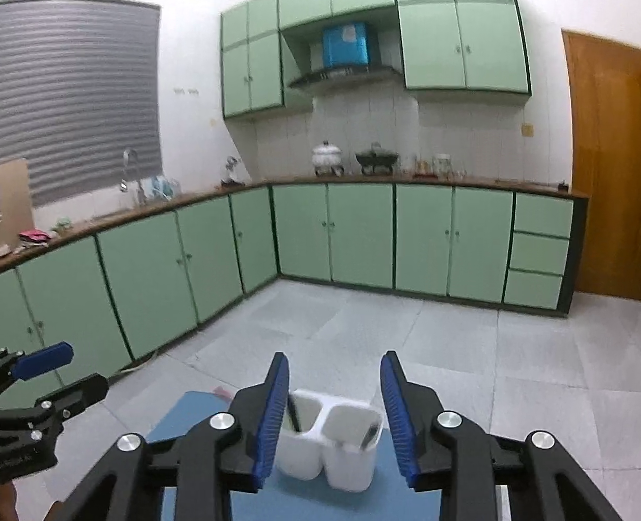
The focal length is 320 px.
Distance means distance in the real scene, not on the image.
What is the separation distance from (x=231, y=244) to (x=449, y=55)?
1.858 m

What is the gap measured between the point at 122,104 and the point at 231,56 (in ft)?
3.508

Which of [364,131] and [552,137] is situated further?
[364,131]

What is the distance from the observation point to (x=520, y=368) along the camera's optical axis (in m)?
1.246

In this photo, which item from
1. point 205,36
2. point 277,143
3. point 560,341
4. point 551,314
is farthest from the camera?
point 277,143

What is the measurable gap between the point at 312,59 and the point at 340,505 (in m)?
2.930

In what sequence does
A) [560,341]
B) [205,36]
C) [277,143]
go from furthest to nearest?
[277,143] → [205,36] → [560,341]

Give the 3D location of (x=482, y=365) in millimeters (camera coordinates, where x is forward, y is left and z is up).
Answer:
(1325, -771, -497)

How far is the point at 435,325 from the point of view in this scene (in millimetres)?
1723

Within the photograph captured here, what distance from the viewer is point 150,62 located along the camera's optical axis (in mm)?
1743

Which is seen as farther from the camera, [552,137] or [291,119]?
[291,119]

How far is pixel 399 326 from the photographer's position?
1754 mm

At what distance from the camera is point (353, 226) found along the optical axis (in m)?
2.127

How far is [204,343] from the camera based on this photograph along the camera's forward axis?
1.709 m

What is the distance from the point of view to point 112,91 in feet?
5.103

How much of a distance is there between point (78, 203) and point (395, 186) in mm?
1983

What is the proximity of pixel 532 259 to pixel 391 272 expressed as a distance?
939mm

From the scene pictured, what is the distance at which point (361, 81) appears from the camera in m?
2.059

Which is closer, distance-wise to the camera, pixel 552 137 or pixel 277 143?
pixel 552 137

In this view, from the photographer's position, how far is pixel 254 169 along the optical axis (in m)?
2.944

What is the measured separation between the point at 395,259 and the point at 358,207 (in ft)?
1.372

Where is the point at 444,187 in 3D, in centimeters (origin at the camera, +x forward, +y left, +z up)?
(175.2, -72.7, 43.5)

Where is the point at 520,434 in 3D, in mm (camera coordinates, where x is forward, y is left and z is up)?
(891, -746, -645)
